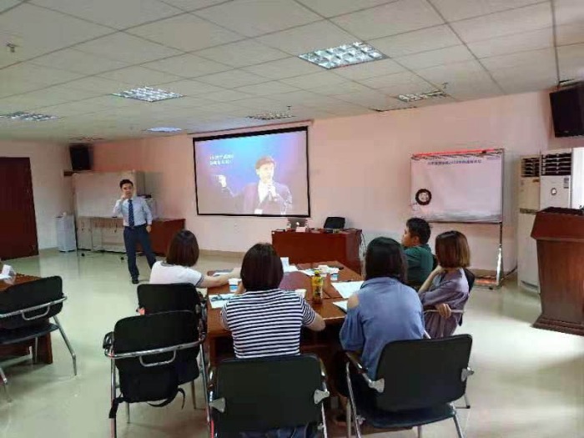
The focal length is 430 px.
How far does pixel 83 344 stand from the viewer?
4.04m

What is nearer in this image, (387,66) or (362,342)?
(362,342)

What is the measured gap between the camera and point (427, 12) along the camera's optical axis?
286 centimetres

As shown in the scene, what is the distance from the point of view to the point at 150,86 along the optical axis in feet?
15.1

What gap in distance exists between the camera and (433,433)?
2477 millimetres

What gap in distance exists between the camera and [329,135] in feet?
24.3

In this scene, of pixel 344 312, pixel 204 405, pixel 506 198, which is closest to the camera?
pixel 344 312

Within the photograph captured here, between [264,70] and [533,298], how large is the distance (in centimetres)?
409

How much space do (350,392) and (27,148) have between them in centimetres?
1022

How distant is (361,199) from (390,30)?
13.9ft

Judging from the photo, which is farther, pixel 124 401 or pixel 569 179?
pixel 569 179

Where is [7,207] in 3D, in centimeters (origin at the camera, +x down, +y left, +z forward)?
(-25, 621, 934)

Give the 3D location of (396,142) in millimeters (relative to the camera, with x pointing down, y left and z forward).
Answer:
(-1221, -1666, 6820)

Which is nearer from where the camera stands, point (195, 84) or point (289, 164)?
point (195, 84)

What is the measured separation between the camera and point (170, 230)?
899 cm

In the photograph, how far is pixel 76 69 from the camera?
3.89 metres

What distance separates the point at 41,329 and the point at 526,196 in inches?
215

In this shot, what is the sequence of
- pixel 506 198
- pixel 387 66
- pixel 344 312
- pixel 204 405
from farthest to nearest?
pixel 506 198 > pixel 387 66 > pixel 204 405 > pixel 344 312

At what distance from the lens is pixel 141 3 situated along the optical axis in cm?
254

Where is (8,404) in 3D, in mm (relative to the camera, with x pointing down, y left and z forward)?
(1289, 1972, 2984)

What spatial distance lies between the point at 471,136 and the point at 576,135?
1.29 metres

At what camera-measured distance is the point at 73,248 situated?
1024 centimetres

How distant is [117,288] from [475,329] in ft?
15.8
